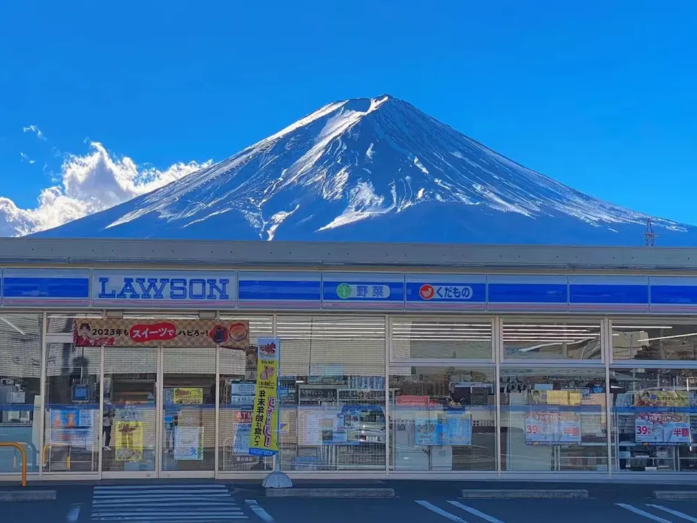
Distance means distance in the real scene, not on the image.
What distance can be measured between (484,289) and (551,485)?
9.75ft

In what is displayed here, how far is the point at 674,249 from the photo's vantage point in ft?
43.5

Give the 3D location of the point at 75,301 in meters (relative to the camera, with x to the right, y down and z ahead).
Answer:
(-3.82, 0.56, 12.02)

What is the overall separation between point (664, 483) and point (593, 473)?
3.38 ft

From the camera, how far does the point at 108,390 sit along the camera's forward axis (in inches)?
496

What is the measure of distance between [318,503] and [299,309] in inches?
113

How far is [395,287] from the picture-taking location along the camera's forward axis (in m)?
12.6

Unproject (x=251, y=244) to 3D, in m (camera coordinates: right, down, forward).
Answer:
(-1.38, -0.24, 12.29)

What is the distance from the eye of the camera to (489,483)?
41.4ft

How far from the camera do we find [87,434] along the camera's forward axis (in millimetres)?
12513

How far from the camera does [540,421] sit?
13442 millimetres

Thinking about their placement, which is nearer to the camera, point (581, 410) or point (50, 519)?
point (50, 519)

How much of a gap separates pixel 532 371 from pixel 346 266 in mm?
3375

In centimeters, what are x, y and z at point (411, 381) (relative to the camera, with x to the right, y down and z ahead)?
(95, 182, 1317)

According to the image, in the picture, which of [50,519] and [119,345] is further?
[119,345]

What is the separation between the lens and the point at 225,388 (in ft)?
42.2

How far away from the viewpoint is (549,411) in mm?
13478

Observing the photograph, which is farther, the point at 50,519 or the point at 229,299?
the point at 229,299

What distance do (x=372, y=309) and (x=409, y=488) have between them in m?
2.55

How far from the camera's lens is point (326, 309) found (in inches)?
490

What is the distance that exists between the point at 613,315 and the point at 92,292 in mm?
7632
